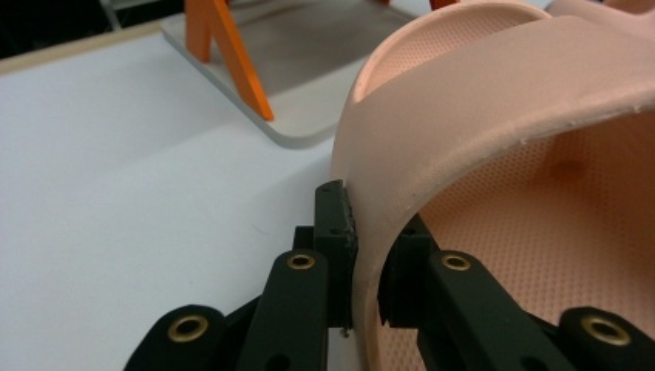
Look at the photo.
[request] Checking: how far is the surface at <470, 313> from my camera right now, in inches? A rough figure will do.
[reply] 2 in
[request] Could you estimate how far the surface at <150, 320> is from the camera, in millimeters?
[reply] 160 mm
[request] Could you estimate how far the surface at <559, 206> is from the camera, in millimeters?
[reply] 170 mm
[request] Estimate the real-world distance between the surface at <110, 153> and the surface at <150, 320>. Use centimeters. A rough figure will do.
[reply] 14 cm
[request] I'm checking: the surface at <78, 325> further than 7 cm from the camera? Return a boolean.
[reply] true
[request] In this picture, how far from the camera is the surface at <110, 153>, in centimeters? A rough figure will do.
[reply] 24 cm
